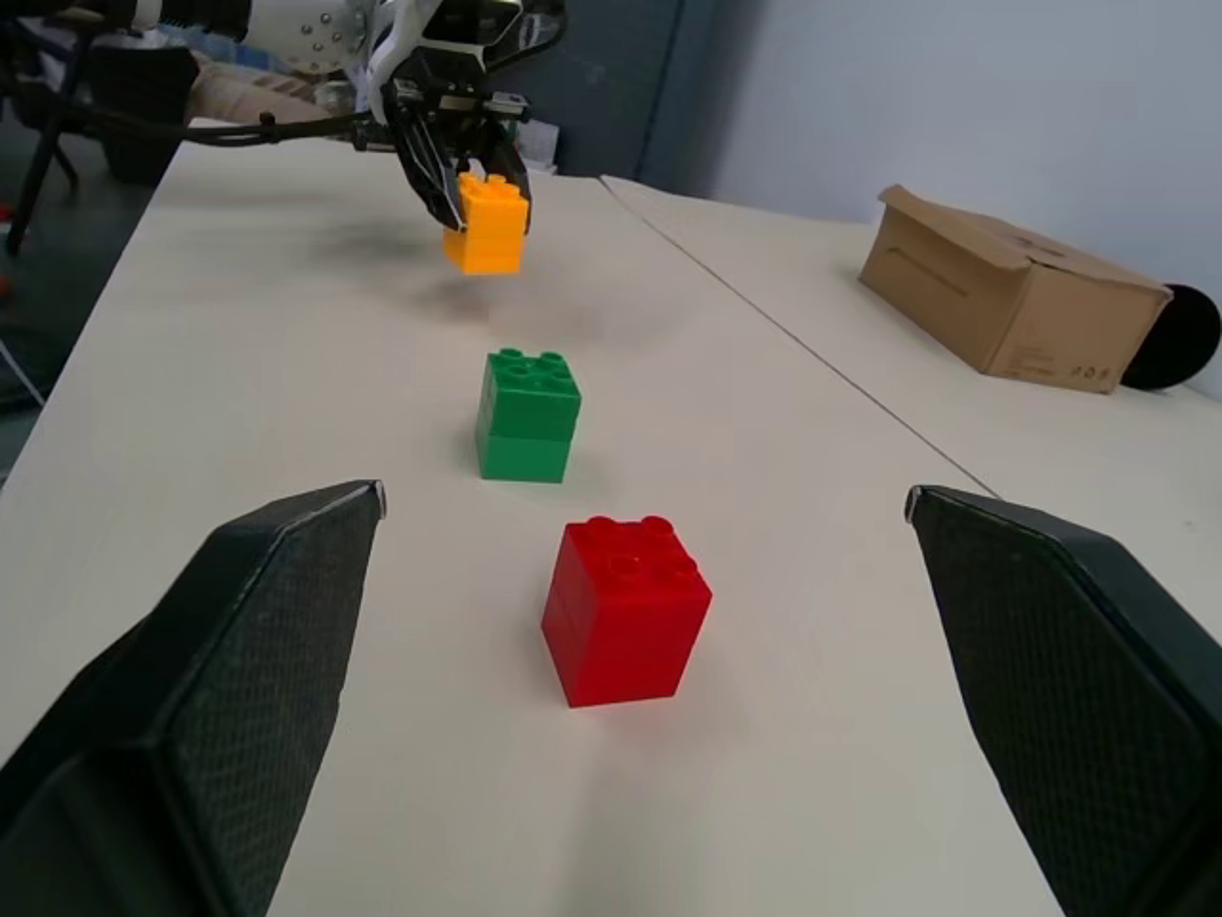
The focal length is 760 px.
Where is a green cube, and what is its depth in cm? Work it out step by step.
Position in the image: (531, 400)
Edge pixels: (522, 480), (534, 358)
Apparent size = √((534 − 522)² + (480 − 358)²) = 123 px
Real size ≈ 4.6 cm
Distance = focal length × real size ÷ apparent size = 760 × 4.6 ÷ 123 = 28.4 cm
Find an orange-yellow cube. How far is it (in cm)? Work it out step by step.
Position in the image: (489, 247)
Edge pixels: (480, 273), (492, 177)
Apparent size = √((492 − 480)² + (273 − 177)²) = 97 px
Real size ≈ 4.6 cm
Distance = focal length × real size ÷ apparent size = 760 × 4.6 ÷ 97 = 36.0 cm
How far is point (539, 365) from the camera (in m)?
0.28
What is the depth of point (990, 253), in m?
0.53
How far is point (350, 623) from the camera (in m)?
0.09
